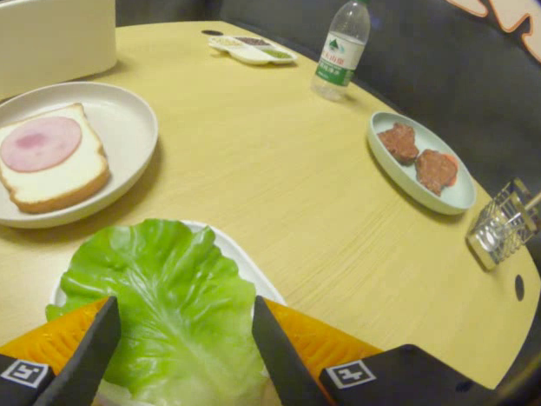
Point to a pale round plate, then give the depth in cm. 127,118, 26.5 centimeters
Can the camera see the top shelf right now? no
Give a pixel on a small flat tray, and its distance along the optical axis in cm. 253,50, 49.9 centimeters
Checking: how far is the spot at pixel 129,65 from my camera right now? ~37.7 centimeters
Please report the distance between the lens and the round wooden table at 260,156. ~31.4 centimeters
